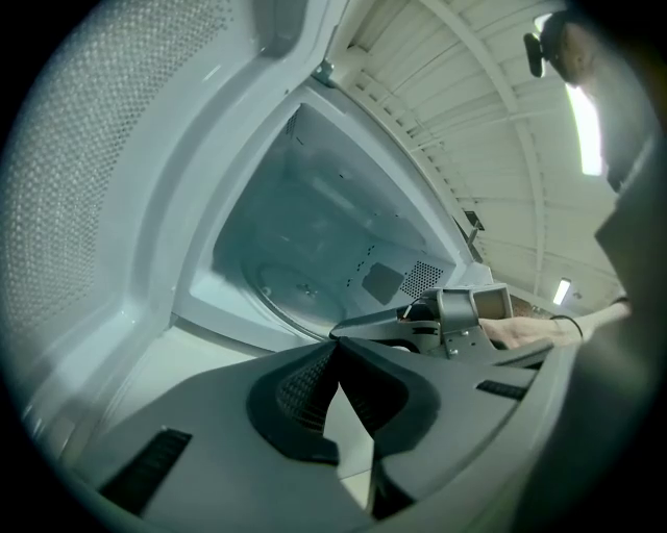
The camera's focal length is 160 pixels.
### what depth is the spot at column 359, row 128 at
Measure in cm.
10 centimetres.

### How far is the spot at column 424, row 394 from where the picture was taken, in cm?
4 centimetres.

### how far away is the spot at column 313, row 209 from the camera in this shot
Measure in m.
0.35 metres.

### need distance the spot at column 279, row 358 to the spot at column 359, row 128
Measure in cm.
17 centimetres.

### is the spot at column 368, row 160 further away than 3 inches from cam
Yep.

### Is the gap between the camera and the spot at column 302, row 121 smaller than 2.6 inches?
Nope.

